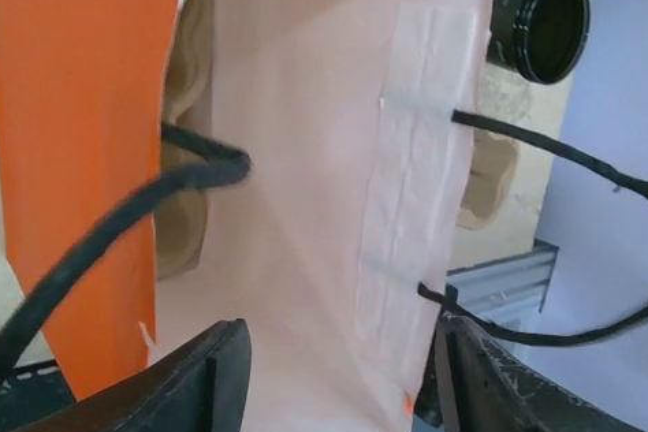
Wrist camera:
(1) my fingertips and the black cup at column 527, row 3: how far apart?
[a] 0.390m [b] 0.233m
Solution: a
